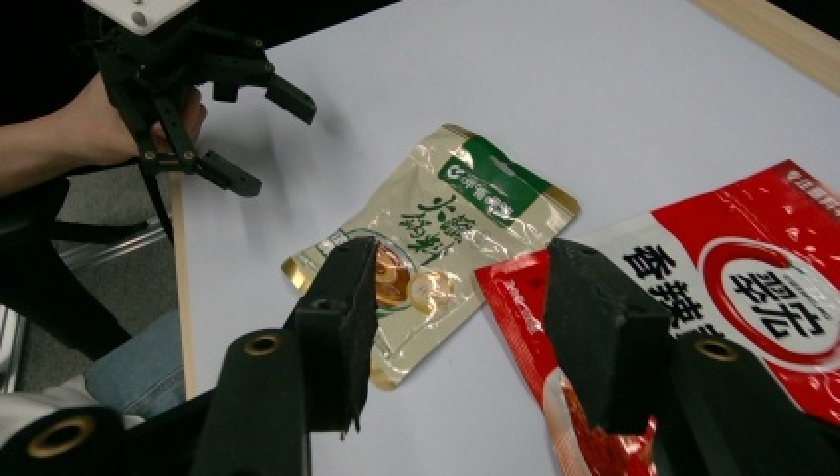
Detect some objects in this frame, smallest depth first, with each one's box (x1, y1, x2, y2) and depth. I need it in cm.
1. red snack bag: [475, 161, 840, 474]; 25.7 cm
2. red snack bag: [475, 250, 656, 476]; 26.3 cm
3. gold green food pouch: [283, 125, 578, 389]; 31.5 cm

